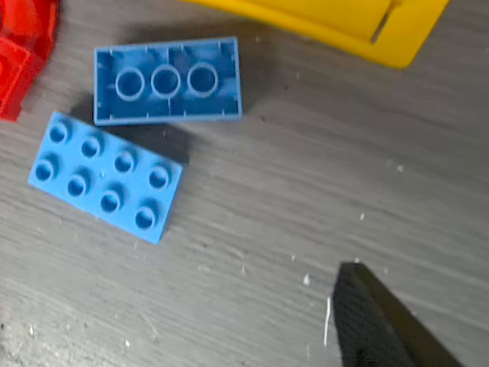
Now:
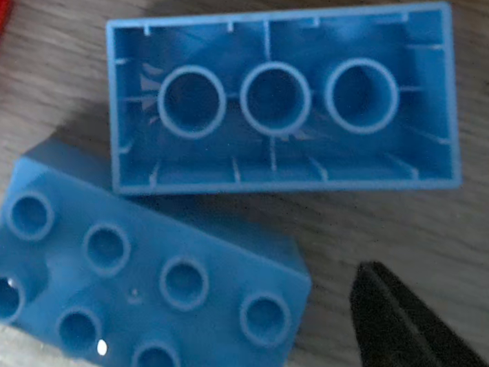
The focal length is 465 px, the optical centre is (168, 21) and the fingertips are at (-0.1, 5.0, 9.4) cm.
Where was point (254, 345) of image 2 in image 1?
[153, 192]
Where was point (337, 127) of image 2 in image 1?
[192, 94]
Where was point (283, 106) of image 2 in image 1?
[170, 86]
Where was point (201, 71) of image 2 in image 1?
[134, 70]
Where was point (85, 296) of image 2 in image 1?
[79, 171]
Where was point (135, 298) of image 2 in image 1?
[101, 172]
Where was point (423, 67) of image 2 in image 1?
[227, 66]
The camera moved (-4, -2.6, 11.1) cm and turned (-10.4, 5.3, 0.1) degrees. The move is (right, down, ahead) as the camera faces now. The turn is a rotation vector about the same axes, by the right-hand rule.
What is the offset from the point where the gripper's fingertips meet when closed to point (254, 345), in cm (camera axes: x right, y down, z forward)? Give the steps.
Match in image 1: (153, 192)
Lens distortion: small
Without the rotation = (153, 192) rotated by (10.4, -5.3, -0.1) degrees = (112, 102)
Parallax in y = 102 - 345 = -243 px
Pixels from centre = 102 - 21 = 81 px
Depth = (focal length × move down - pixels from centre × move ahead) / parallax = (465 × (-2.6) - 81 × 11.1) / (-243) = (-1209 - 899.1) / (-243) = -2108.1 / (-243) = 8.7 cm
Right of the camera ≈ 1.6 cm
Down from the camera ≈ 5.7 cm
Offset = (right, down, depth) - fingertips = (1.6, 5.7, 8.7) - (-0.1, 5.0, 9.4) = (1.7, 0.7, -0.7) cm
If I closed now, would that point be between the fingertips? yes
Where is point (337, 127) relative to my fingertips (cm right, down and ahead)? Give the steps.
Match in image 1: (192, 94)
Lens distortion: small
Without the rotation = (192, 94) rotated by (10.4, -5.3, -0.1) degrees = (149, 9)
Parallax in x = 149 - 337 = -188 px
Pixels from centre = 149 - 168 = -19 px
Depth = (focal length × move right - pixels from centre × move ahead) / parallax = (465 × (-4) - (-19) × 11.1) / (-188) = (-1860 - (-210.9)) / (-188) = -1649.1 / (-188) = 8.8 cm
Right of the camera = (x - centre x) × depth / focal length = (337 - 168) × 8.8 / 465 = 3.2 cm
Down from the camera = (y - centre y) × depth / focal length = (127 - 21) × 8.8 / 465 = 2.0 cm
Offset = (right, down, depth) - fingertips = (3.2, 2.0, 8.8) - (-0.1, 5.0, 9.4) = (3.3, -3.0, -0.6) cm
If I closed now, would that point be between the fingertips? no
